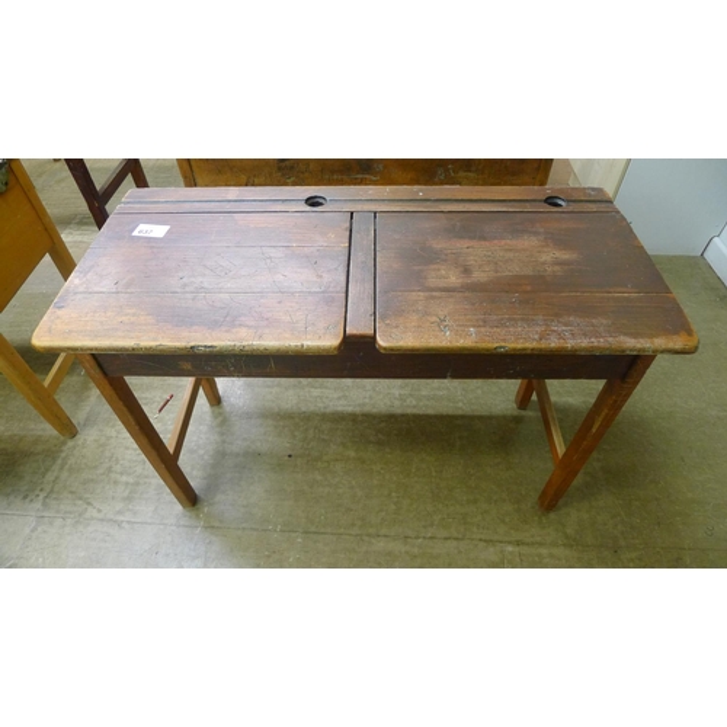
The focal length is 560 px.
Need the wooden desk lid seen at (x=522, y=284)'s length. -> around 490 millimeters
